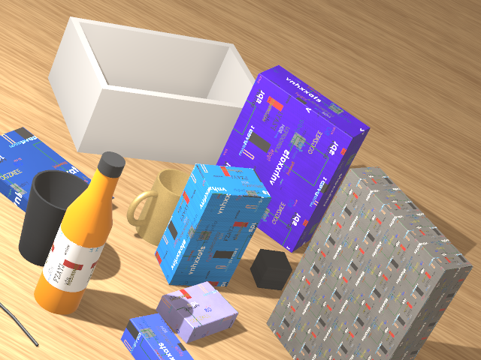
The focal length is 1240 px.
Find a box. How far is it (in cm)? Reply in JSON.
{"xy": [212, 225], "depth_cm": 166.8}
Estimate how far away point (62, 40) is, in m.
1.99
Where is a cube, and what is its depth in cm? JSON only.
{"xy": [270, 269], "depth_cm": 177.4}
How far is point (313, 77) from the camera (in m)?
2.42
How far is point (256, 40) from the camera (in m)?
2.45
